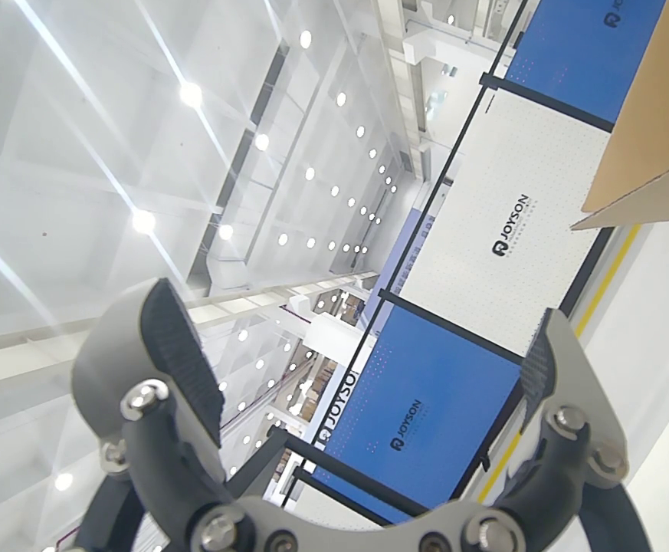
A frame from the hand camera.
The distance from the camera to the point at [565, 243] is 211 cm.
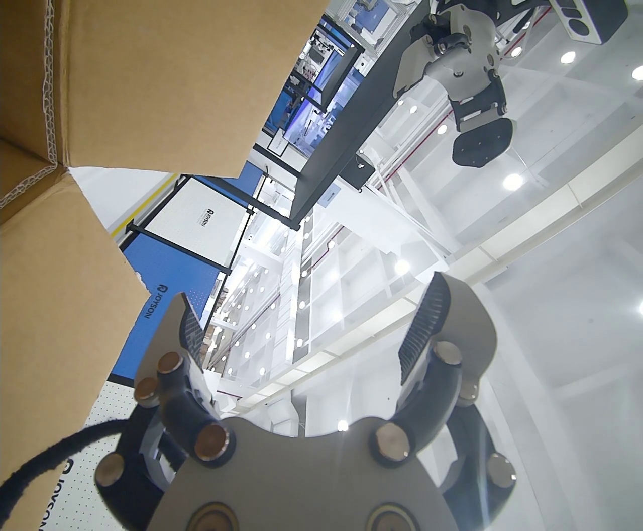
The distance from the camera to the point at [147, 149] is 15 cm.
